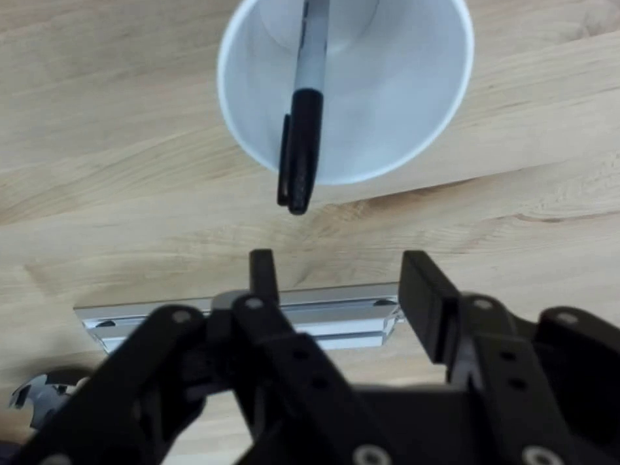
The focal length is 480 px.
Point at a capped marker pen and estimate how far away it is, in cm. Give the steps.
Location: (309, 115)
Opposite edges: (291, 102), (323, 105)
Size in pixels = √((323 − 291)² + (105 − 102)²) = 32 px
True size ≈ 1.0 cm
Distance from the camera = focal length × true size ÷ size in pixels = 480 × 1.0 ÷ 32 = 15.0 cm
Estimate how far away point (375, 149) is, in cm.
20.2
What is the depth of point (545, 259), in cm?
38.5
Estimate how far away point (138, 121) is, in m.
0.300
